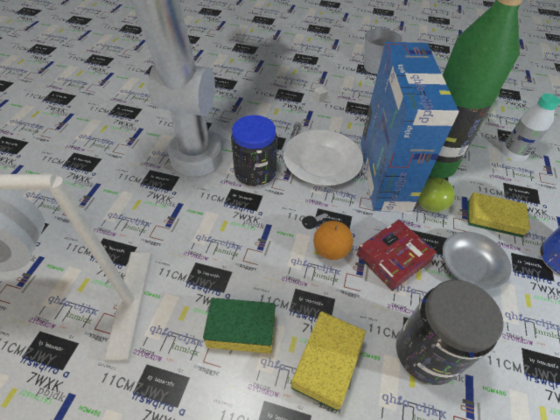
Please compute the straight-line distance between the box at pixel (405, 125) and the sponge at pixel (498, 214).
~251 millimeters
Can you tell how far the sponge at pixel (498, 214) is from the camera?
~635 millimeters
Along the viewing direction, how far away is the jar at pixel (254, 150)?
~624 millimeters
